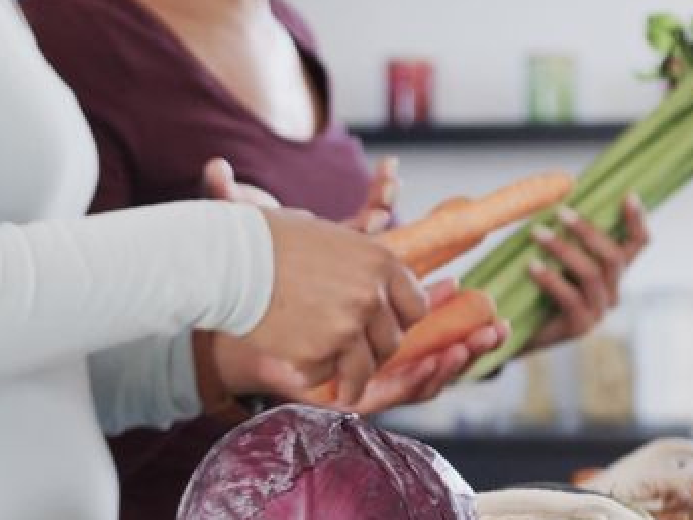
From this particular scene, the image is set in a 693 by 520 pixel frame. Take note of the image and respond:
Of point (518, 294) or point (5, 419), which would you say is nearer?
point (5, 419)

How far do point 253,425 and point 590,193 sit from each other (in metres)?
1.09

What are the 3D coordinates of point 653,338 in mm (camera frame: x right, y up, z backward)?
(522, -133, -4371)

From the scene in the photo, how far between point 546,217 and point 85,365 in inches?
26.4

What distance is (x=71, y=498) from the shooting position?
1.42 metres

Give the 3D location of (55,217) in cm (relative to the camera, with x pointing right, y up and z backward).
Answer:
(-16, 2, -140)

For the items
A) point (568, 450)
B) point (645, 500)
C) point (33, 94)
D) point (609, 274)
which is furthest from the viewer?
point (568, 450)

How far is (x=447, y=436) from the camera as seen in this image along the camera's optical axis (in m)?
4.42

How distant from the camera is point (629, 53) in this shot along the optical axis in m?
4.58

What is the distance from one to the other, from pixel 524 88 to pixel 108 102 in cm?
258

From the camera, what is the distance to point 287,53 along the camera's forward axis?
2.36 meters

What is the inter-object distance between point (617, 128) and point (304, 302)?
3.23 metres

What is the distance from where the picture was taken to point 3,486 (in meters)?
1.37

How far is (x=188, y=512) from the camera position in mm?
1092

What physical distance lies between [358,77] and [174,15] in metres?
2.49

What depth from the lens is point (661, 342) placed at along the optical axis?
4.37 meters

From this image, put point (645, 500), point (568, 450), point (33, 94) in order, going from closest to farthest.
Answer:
1. point (33, 94)
2. point (645, 500)
3. point (568, 450)

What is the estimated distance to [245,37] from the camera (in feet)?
7.44

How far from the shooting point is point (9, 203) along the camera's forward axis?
1373 mm

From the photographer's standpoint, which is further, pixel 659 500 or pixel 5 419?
pixel 659 500

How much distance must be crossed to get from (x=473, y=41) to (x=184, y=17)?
2.46 metres

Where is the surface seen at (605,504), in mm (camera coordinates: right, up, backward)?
(134, -127, -1336)

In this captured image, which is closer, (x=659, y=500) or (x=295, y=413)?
(x=295, y=413)
